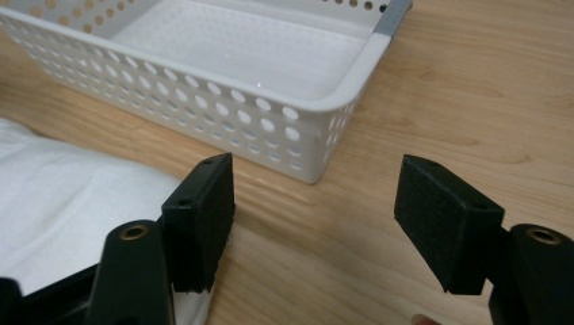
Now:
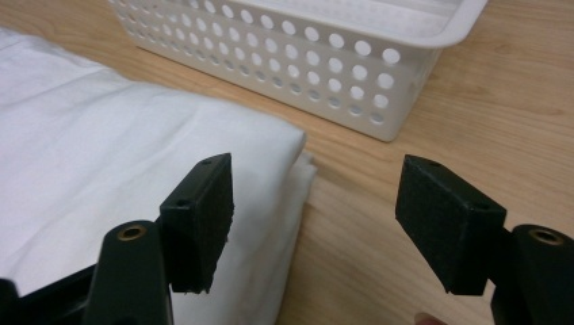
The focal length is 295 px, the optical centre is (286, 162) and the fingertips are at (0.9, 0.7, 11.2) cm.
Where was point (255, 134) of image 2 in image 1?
[145, 208]
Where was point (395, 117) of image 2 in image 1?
[311, 163]
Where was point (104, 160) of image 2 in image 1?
out of view
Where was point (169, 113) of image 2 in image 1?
[57, 186]
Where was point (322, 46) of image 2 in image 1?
[227, 100]
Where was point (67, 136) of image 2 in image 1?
out of view
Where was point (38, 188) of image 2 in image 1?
out of view
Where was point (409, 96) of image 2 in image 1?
[318, 146]
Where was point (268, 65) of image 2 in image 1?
[184, 112]
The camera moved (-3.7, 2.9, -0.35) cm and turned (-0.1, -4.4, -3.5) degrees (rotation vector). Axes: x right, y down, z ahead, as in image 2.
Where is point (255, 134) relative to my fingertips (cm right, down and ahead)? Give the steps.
Same point in image 1: (145, 208)
Lens distortion: small
Corrected for the turn = (145, 208) rotated by (0.1, 4.4, 3.5) degrees = (170, 198)
Shift in x = 170 - 255 = -85 px
Pixels from centre = 170 - 286 = -116 px
Depth = (focal length × move right - pixels from centre × move ahead) / shift = (295 × (-3.7) - (-116) × (-0.35)) / (-85) = (-1091.5 - 40.6) / (-85) = -1132.1 / (-85) = 13.3 cm
Right of the camera = (x - centre x) × depth / focal length = (255 - 286) × 13.3 / 295 = -1.4 cm
Down from the camera = (y - centre y) × depth / focal length = (134 - 162) × 13.3 / 295 = -1.3 cm
From the fingertips = (right, down, depth) - fingertips = (-1.4, -1.3, 13.3) - (0.9, 0.7, 11.2) = (-2.3, -2.0, 2.1) cm
If I closed now, would that point be between the fingertips? no
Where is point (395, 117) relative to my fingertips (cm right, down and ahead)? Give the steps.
Same point in image 1: (311, 163)
Lens distortion: small
Corrected for the turn = (311, 163) rotated by (0.1, 4.4, 3.5) degrees = (334, 165)
Shift in x = 334 - 395 = -61 px
Pixels from centre = 334 - 286 = 48 px
Depth = (focal length × move right - pixels from centre × move ahead) / shift = (295 × (-3.7) - 48 × (-0.35)) / (-61) = (-1091.5 - (-16.8)) / (-61) = -1074.7 / (-61) = 17.6 cm
Right of the camera = (x - centre x) × depth / focal length = (395 - 286) × 17.6 / 295 = 6.5 cm
Down from the camera = (y - centre y) × depth / focal length = (117 - 162) × 17.6 / 295 = -2.7 cm
From the fingertips = (right, down, depth) - fingertips = (6.5, -2.7, 17.6) - (0.9, 0.7, 11.2) = (5.6, -3.4, 6.4) cm
If I closed now, would that point be between the fingertips? no
